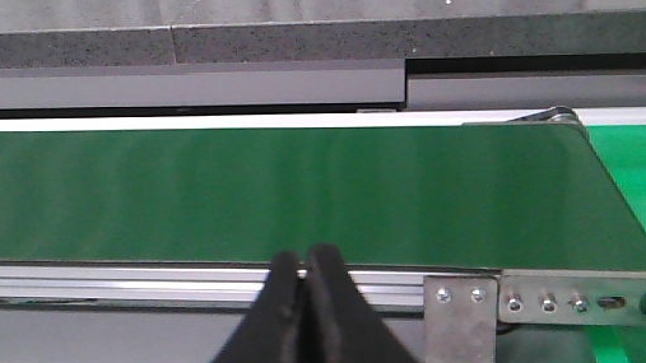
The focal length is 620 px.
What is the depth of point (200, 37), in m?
0.59
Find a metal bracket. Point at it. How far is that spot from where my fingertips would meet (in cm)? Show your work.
Where the fingertips would meet: at (311, 296), depth ≈ 11.7 cm
Metal bracket: at (460, 302), depth ≈ 28.6 cm
Forward = object depth - fingertip depth = 28.6 - 11.7 = 16.9 cm
Right of the fingertips ≈ 6.9 cm
Down from the fingertips ≈ 4.8 cm
Total distance = sqrt(forward^2 + right^2 + down^2) = sqrt(16.9^2 + 6.9^2 + 4.8^2) = 18.9 cm
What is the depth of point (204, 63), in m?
0.60
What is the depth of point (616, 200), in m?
0.32
